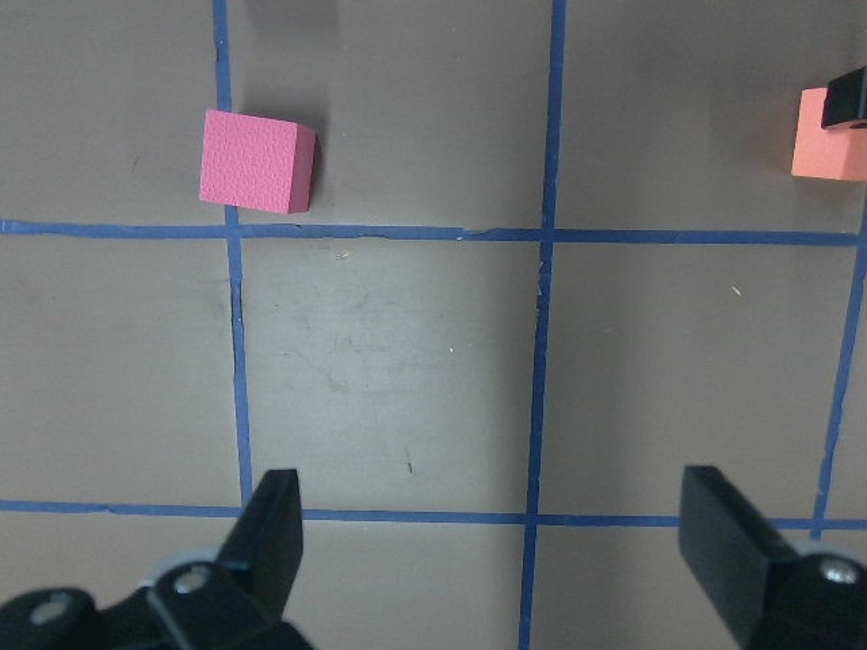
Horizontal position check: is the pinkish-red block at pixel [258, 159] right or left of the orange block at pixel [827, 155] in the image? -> Left
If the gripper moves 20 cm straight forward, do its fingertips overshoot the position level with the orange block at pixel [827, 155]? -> No
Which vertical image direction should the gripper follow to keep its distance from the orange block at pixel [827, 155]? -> Down
